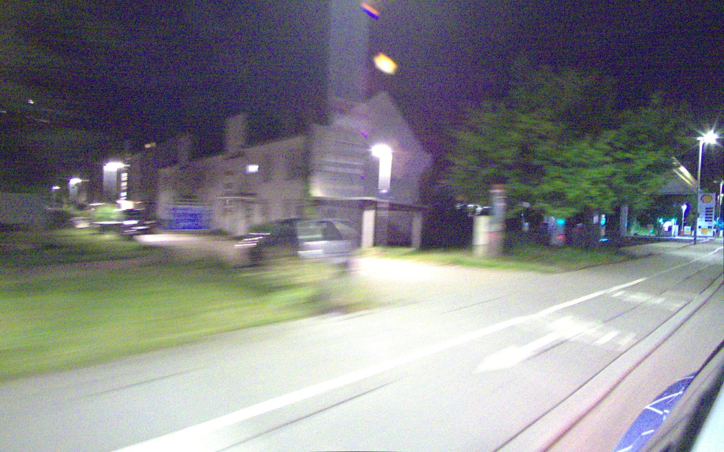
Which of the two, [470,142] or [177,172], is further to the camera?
[177,172]

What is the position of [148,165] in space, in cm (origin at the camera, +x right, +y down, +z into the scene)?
(-2603, -672, 4662)

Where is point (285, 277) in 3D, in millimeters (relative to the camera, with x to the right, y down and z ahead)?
(-1177, 882, 6155)

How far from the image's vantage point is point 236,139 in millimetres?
26477

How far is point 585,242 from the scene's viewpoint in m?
15.1

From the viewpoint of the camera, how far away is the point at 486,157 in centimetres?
1400

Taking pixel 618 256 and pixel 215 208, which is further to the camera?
pixel 215 208

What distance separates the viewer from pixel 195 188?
3293cm

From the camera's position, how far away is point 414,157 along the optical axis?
82.3 feet

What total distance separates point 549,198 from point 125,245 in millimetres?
17538

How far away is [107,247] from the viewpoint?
1468 centimetres

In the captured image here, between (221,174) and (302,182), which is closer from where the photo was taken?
(302,182)

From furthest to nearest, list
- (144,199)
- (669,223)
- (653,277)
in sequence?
1. (669,223)
2. (144,199)
3. (653,277)

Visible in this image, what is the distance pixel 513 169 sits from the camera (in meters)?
13.4

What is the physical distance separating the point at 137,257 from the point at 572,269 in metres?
13.6

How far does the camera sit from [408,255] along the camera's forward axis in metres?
13.6

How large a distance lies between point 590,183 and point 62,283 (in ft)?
46.8

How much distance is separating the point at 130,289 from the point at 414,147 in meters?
21.2

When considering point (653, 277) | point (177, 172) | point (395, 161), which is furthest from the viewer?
point (177, 172)

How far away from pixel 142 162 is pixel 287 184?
3368 cm

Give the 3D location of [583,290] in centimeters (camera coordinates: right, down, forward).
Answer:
(454, 133, 751)

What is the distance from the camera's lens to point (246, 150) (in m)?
25.4

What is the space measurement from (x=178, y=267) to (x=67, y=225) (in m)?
25.5
